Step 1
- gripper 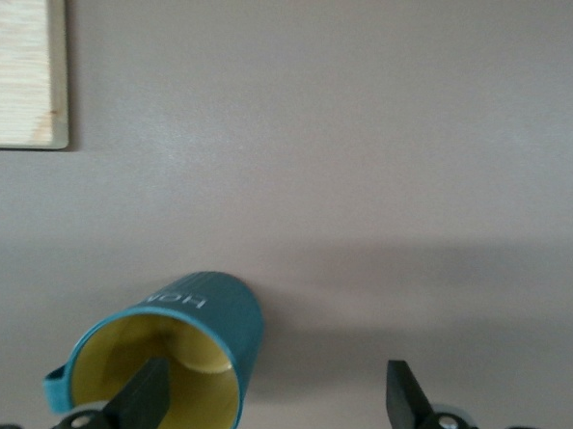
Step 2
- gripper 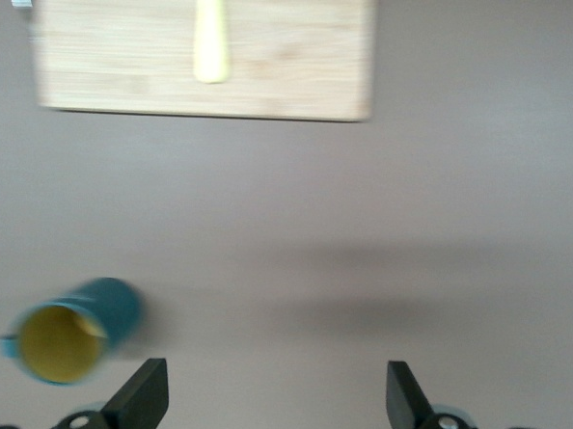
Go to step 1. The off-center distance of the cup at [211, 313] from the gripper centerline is 4 centimetres left.
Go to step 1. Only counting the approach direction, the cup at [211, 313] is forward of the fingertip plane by 3 centimetres.
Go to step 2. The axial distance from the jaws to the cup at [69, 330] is 23 centimetres.
